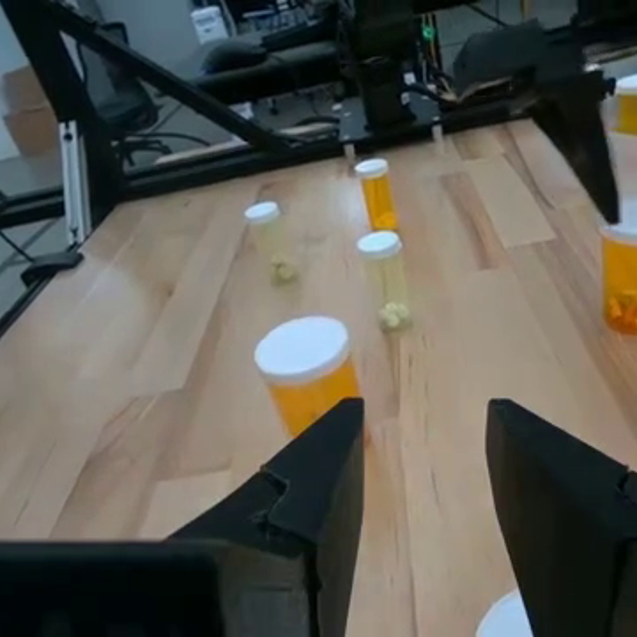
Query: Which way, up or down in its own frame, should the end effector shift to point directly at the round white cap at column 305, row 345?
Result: down
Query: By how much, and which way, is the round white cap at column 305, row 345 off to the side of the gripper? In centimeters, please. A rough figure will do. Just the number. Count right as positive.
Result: -5
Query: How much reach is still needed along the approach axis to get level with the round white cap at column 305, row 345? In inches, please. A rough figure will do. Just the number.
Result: 6
